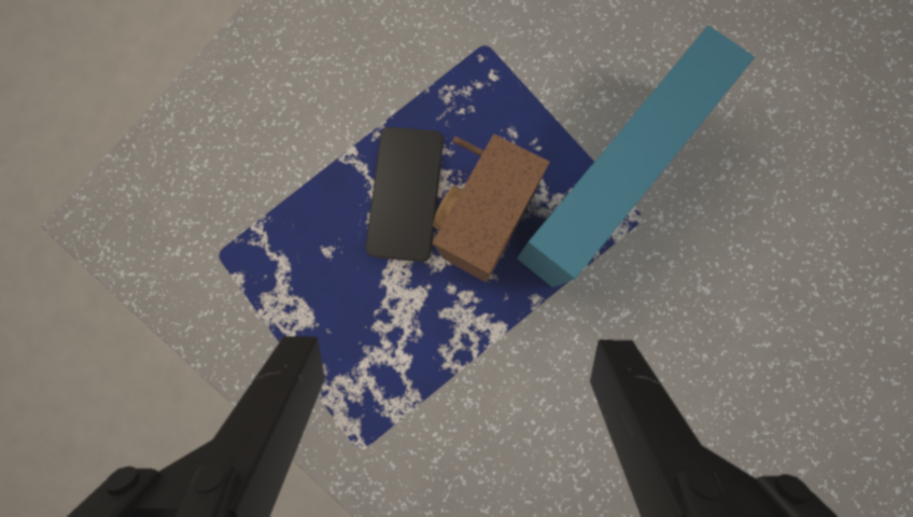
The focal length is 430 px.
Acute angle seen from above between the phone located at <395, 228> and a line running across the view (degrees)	84 degrees
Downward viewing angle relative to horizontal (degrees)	82 degrees
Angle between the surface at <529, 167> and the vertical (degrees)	90 degrees
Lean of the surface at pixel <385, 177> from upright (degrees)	90 degrees
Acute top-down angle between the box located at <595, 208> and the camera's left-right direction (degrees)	50 degrees
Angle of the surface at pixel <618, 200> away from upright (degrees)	90 degrees
